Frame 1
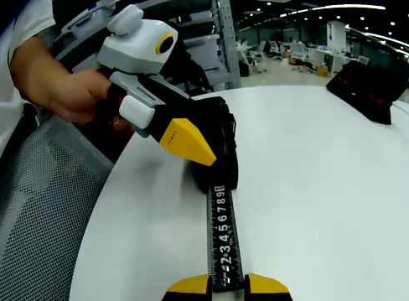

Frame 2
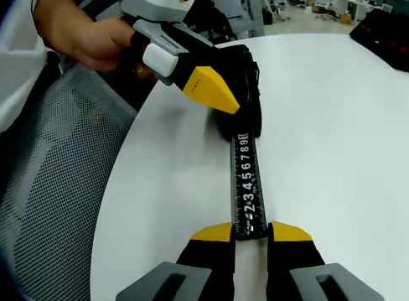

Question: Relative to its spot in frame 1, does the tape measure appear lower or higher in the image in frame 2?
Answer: higher

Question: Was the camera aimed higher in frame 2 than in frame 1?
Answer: no

